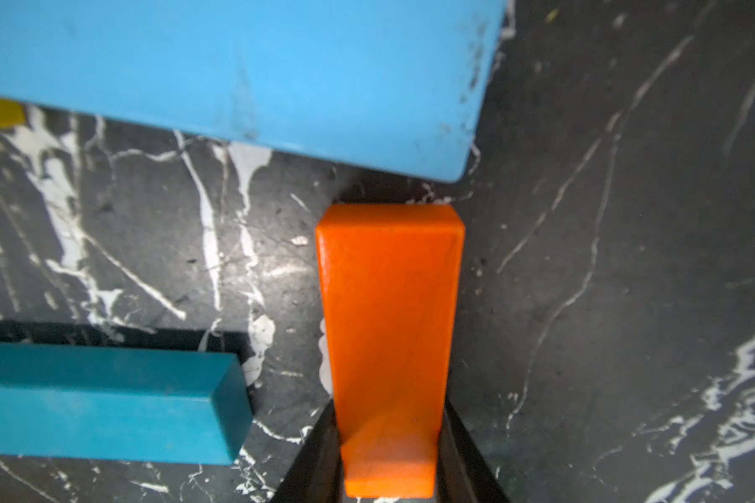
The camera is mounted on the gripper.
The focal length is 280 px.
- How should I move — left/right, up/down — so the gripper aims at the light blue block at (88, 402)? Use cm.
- 8.0 centimeters left, 2.2 centimeters up
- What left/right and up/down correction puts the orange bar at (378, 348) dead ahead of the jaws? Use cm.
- 0.4 centimeters left, 4.0 centimeters up
